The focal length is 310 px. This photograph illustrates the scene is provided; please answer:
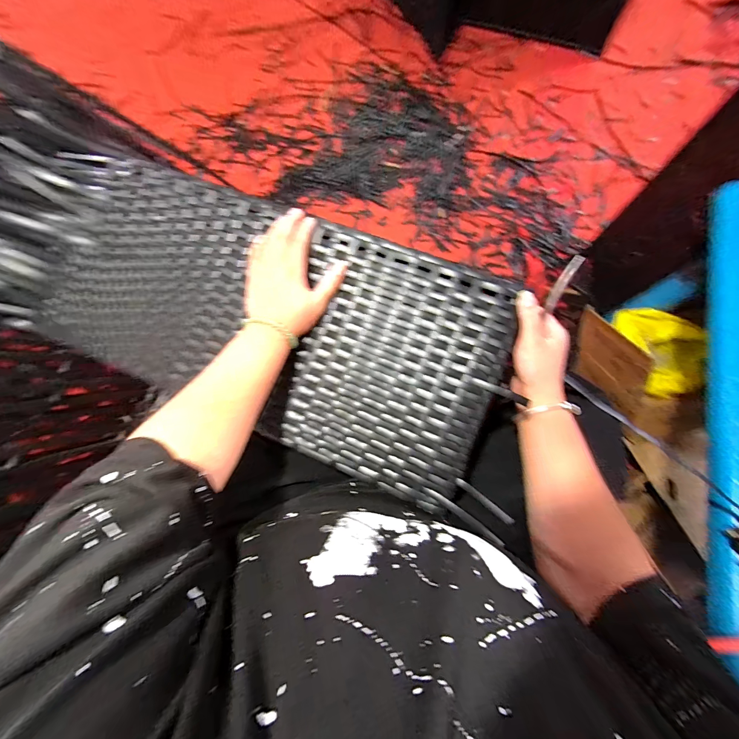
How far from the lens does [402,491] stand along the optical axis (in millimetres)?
382

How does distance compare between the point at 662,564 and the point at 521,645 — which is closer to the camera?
the point at 521,645

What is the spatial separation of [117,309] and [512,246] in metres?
1.135

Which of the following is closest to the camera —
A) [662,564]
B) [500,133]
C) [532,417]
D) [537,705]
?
[537,705]

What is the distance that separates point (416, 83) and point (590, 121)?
753 millimetres

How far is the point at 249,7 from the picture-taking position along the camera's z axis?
61.78 inches

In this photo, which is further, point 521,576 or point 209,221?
point 209,221

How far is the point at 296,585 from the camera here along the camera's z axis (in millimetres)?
204

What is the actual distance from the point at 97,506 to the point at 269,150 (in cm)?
150.0

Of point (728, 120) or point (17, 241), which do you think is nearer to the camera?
point (17, 241)

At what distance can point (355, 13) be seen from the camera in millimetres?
1537

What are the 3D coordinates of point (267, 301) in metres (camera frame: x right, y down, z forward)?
(-0.126, -0.084, 0.388)

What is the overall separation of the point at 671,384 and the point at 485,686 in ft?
2.401

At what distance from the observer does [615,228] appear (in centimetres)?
105.3

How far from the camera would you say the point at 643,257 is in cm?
91.7

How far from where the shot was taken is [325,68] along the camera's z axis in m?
1.412

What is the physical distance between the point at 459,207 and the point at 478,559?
4.099 feet

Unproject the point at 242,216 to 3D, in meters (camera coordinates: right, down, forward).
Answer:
(-0.173, -0.209, 0.428)

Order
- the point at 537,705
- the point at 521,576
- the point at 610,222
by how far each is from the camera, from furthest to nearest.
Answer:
the point at 610,222 → the point at 521,576 → the point at 537,705

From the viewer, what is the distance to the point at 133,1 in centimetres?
157.1

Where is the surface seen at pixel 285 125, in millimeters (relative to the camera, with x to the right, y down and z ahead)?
(-354, -1033, 1332)

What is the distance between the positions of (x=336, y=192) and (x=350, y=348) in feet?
3.361

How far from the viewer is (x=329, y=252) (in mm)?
410
